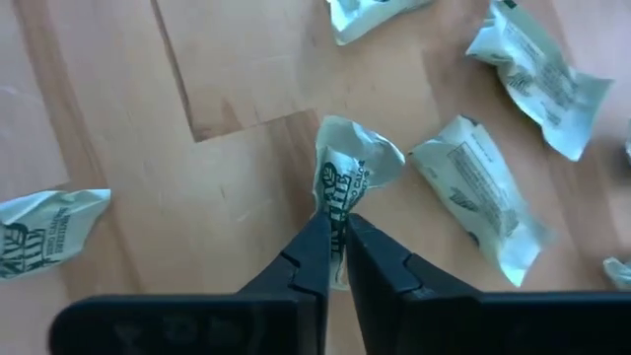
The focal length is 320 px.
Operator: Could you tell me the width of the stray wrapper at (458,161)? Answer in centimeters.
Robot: 2.4 cm
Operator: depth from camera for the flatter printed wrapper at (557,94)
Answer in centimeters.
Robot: 11.7 cm
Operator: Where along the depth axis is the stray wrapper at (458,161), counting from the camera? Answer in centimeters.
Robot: 11.3 cm
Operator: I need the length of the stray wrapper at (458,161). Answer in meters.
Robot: 0.058 m
